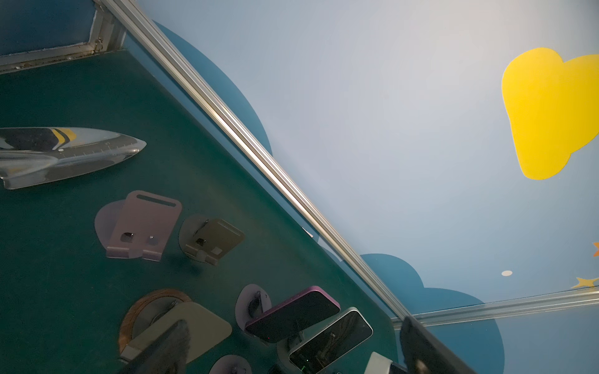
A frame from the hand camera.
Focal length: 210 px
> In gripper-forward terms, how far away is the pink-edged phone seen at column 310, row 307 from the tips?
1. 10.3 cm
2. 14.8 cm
2.
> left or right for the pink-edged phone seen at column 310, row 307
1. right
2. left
1.
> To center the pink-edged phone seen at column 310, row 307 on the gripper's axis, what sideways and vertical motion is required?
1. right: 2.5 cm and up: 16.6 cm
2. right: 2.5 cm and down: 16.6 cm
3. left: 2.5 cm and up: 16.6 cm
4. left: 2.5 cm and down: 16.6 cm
2.
